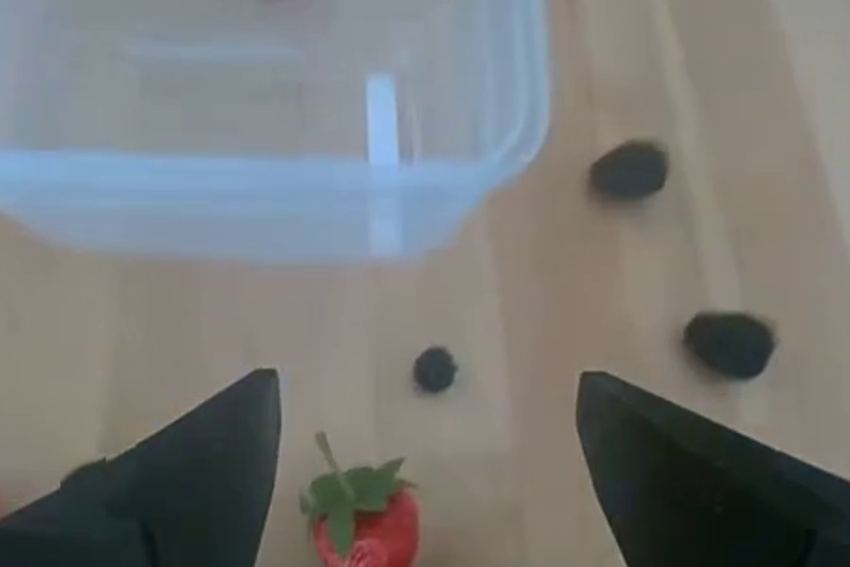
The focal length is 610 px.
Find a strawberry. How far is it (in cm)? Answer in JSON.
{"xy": [356, 501], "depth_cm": 17.7}
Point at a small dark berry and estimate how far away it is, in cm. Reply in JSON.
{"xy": [730, 341], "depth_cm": 20.6}
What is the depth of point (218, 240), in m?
0.207
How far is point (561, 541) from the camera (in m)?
0.192
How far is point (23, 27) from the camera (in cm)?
24.9
